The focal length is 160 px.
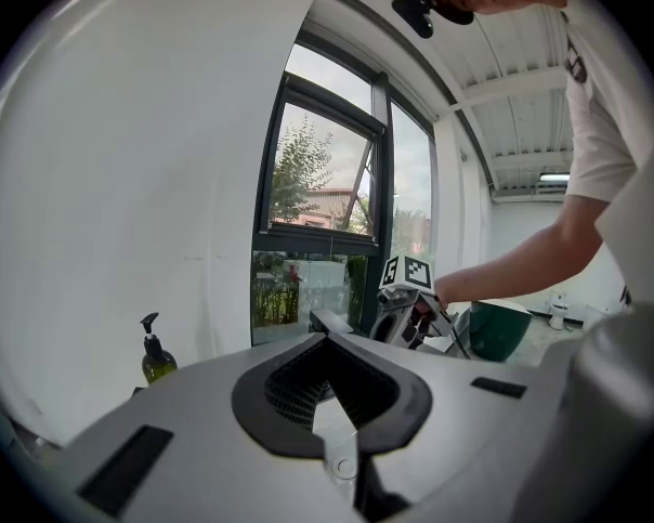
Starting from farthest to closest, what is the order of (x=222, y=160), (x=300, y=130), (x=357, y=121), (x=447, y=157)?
1. (x=447, y=157)
2. (x=357, y=121)
3. (x=300, y=130)
4. (x=222, y=160)

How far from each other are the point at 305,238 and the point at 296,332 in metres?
0.593

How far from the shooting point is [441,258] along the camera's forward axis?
133.6 cm

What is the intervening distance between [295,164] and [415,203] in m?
1.223

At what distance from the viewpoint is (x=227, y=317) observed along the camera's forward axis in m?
0.348

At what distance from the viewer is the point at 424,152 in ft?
4.828

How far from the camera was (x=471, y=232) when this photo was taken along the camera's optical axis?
1808 millimetres

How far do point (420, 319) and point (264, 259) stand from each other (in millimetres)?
723

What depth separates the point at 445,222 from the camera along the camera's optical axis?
1285 mm

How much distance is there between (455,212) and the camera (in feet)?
3.964

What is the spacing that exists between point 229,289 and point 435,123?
2256 mm

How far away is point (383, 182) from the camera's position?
933 millimetres

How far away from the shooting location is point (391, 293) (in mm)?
282

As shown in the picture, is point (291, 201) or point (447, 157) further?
point (447, 157)

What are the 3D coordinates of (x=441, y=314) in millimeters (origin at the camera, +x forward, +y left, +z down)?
(245, -198, 94)

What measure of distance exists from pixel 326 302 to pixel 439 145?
1.849 m

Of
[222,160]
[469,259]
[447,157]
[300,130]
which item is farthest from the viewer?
[469,259]

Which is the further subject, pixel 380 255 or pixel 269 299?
pixel 380 255

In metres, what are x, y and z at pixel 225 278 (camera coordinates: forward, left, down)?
(0.338, 0.231, 0.041)

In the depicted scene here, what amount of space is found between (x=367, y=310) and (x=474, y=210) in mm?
2170

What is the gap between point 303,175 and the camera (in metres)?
0.754

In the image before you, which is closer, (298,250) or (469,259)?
(298,250)

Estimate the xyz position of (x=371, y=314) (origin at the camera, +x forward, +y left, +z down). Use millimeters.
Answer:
(1024, -293, 348)
